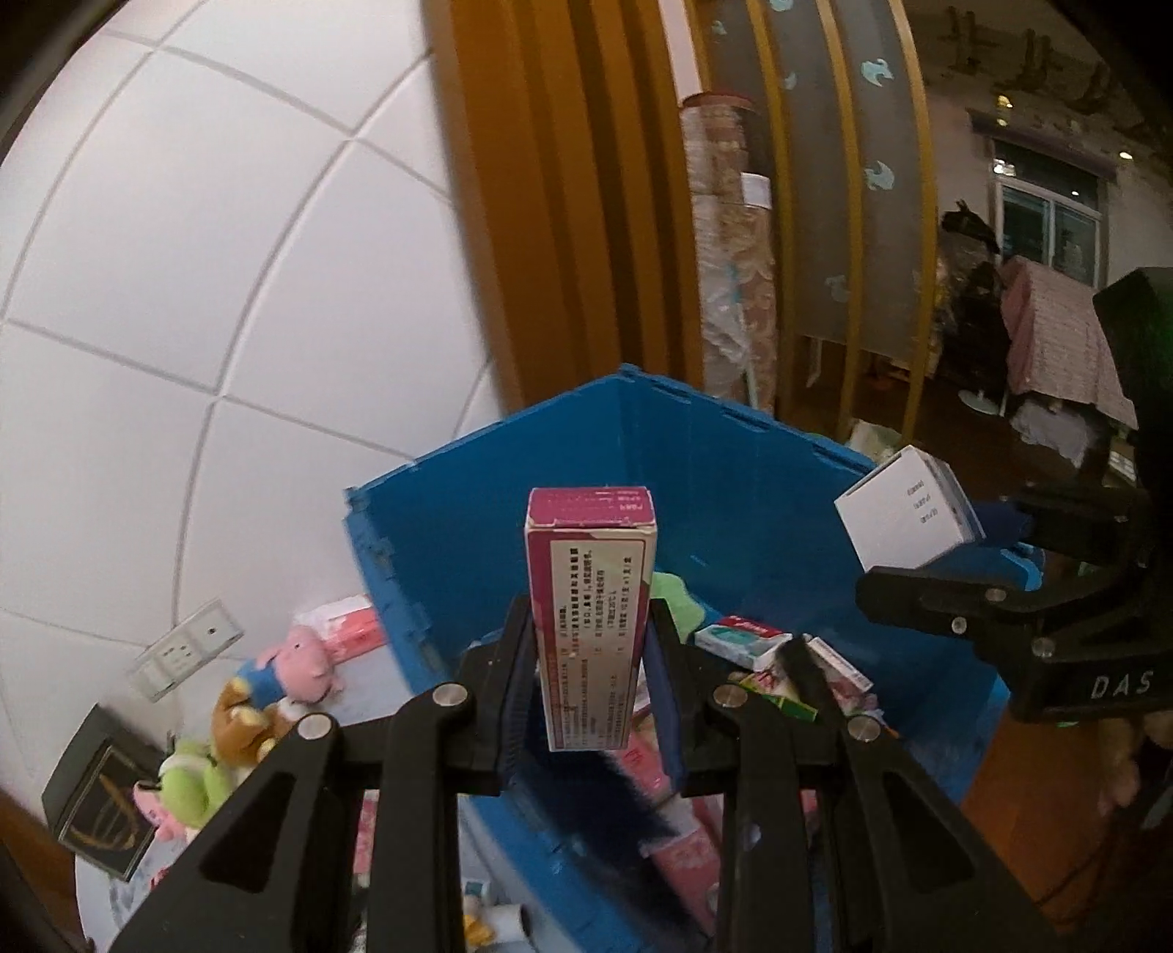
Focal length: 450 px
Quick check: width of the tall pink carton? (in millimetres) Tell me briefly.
About 28 millimeters.
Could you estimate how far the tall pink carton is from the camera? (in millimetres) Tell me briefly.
About 99 millimeters.
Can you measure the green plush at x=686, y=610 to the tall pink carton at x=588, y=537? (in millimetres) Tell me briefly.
Roughly 557 millimeters in a straight line.
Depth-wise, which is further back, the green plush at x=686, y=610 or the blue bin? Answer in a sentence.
The green plush sits farther back.
